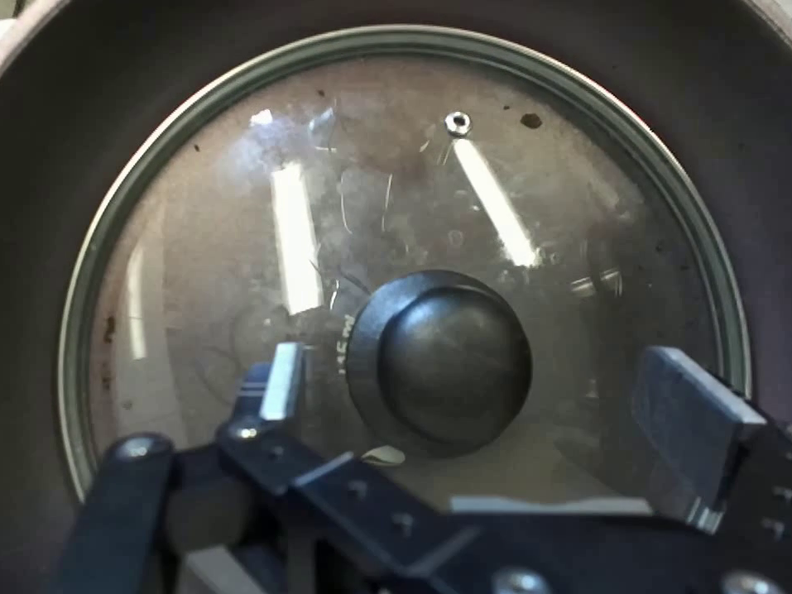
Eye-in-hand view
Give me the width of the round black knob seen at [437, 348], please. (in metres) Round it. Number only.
0.06
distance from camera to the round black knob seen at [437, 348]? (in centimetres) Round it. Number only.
18
